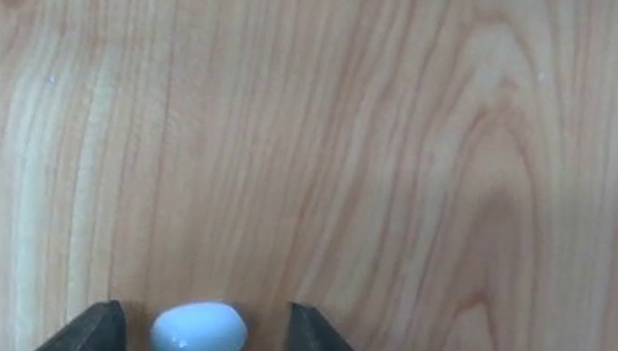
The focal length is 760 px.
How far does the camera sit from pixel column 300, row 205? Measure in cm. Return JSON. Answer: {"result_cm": 15.1}
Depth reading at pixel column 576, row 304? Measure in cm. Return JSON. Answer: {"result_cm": 16.1}
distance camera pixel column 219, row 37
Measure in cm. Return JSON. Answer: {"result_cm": 14.6}
